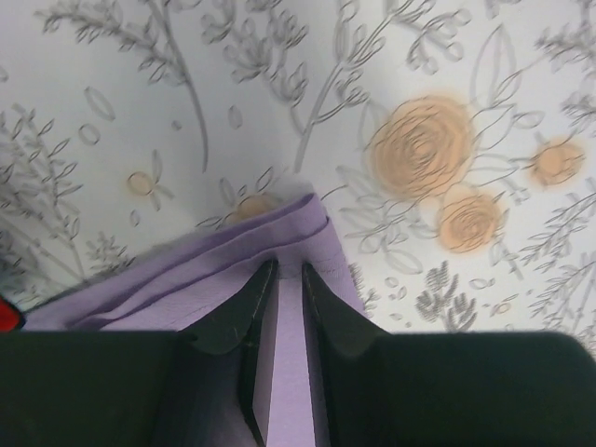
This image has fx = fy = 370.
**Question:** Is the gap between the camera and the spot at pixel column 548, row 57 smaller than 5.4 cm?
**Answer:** no

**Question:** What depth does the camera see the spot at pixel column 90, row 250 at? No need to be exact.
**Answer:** 14 cm

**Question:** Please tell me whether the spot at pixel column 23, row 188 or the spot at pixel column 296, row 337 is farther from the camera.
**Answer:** the spot at pixel column 296, row 337

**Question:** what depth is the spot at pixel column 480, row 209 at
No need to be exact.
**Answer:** 15 cm

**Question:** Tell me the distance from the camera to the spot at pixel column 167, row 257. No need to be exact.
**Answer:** 15 cm

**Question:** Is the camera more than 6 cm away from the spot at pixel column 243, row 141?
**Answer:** yes

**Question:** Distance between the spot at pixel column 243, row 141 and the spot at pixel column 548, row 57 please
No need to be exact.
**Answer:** 11 cm

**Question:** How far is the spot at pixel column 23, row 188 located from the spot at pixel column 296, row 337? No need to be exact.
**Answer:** 13 cm

